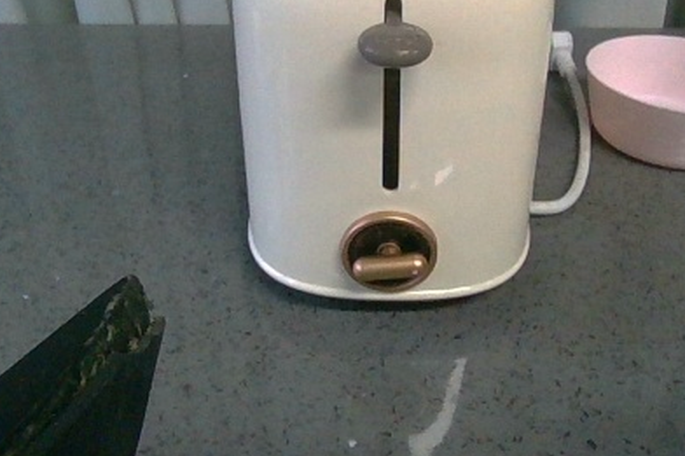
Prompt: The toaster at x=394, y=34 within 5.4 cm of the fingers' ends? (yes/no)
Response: no

